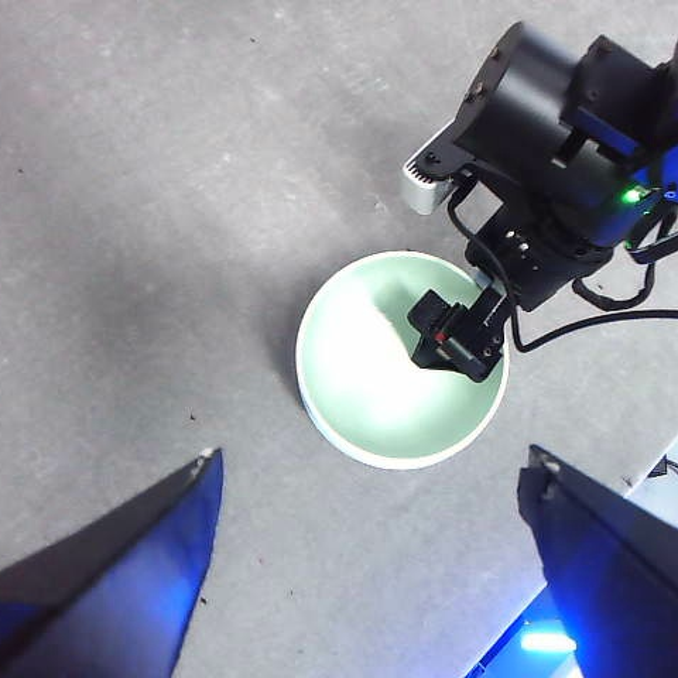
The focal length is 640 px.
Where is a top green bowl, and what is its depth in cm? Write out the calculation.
Position in the image: (363, 376)
Opposite edges: (350, 265), (447, 458)
Size in pixels = sqrt((447 - 350)**2 + (458 - 265)**2) = 216 px
Physical size ~ 15.6 cm
Depth = focal length * physical size / size in pixels = 640 * 15.6 / 216 = 46.2 cm
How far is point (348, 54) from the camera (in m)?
0.587
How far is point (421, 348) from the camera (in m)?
0.470
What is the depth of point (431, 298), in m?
0.442
